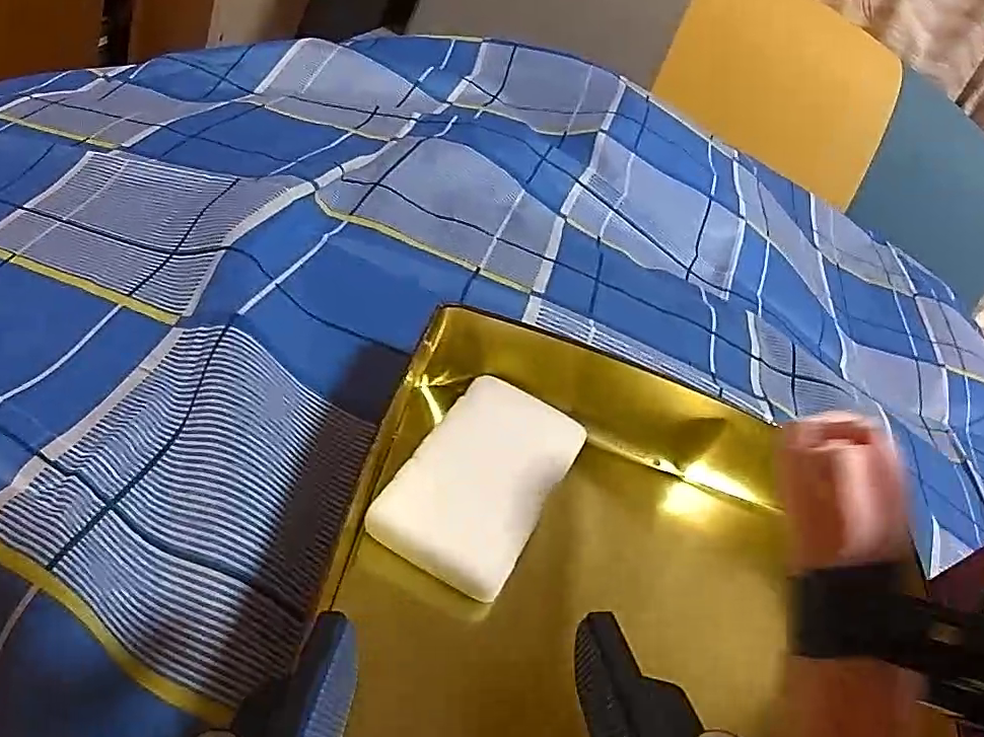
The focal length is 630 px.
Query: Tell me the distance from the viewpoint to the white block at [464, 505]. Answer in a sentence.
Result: From the viewpoint of this photo, the white block at [464, 505] is 240 mm away.
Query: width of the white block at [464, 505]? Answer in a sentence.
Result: The real-world width of the white block at [464, 505] is close to 56 mm.
